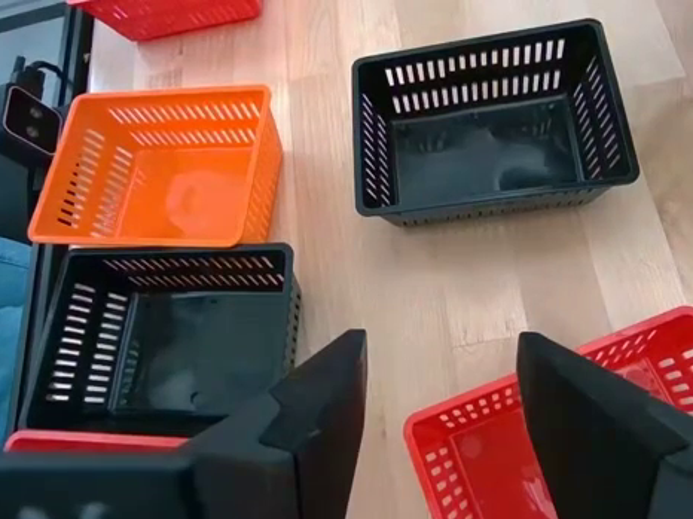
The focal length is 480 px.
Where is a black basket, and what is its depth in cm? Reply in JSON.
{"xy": [168, 342], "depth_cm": 34.3}
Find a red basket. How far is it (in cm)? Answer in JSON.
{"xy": [466, 436], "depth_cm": 29.0}
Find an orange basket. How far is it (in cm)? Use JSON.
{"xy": [161, 180], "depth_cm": 38.7}
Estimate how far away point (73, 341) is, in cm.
31.6
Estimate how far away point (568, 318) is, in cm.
30.3
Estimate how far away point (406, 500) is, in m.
0.287
